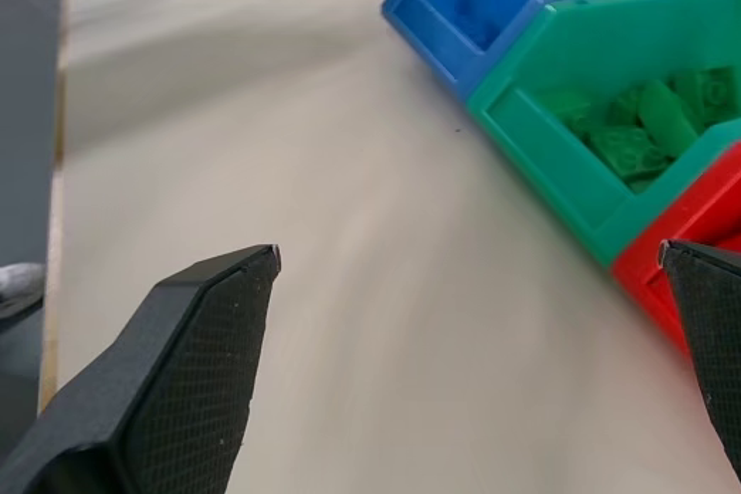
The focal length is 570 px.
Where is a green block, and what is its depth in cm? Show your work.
Position in the image: (673, 127)
Edges: (648, 132), (685, 103)
Span in pixels = √((685 − 648)² + (132 − 103)²) = 47 px
Real span ≈ 2.3 cm
Depth = focal length × real span ÷ span in pixels = 570 × 2.3 ÷ 47 = 27.9 cm
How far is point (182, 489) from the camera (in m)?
0.065
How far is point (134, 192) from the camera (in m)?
0.264
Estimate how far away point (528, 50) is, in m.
0.270
